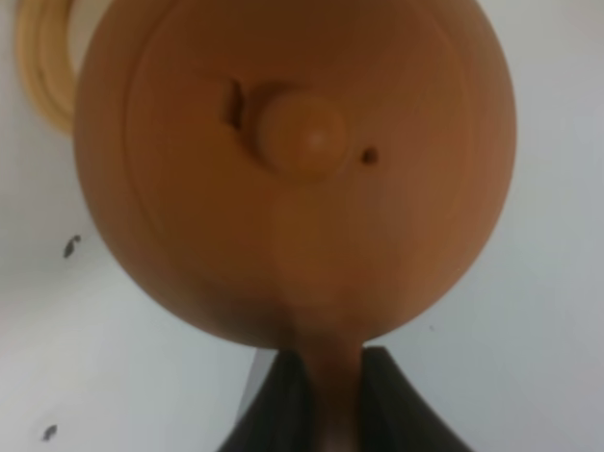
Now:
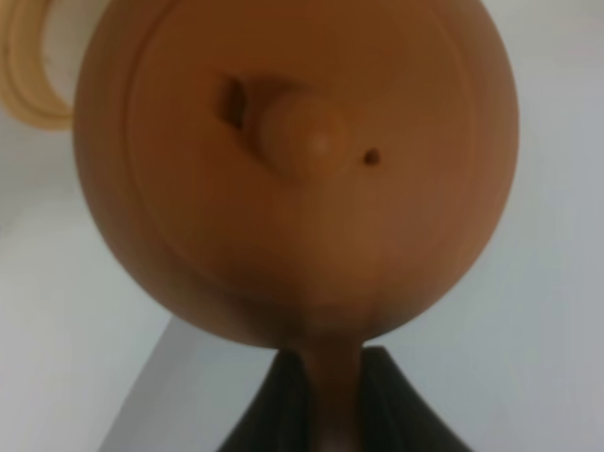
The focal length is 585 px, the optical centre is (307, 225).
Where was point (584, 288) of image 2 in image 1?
out of view
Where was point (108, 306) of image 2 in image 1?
hidden
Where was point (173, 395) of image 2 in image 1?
hidden
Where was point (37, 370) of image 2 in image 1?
[151, 361]
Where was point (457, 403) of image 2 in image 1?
[569, 338]
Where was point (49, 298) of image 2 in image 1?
[145, 294]
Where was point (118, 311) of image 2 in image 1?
hidden
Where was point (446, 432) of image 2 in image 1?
on the gripper
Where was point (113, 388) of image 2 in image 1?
[229, 371]
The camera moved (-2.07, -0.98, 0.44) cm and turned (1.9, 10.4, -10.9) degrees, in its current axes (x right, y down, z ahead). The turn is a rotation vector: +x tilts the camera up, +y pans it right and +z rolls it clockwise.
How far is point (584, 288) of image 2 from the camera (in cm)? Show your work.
In image 1: out of view, so can't triangulate
Depth ≈ 38.3 cm
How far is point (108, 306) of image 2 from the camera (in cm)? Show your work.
In image 1: hidden, so can't triangulate
Depth ≈ 32.1 cm
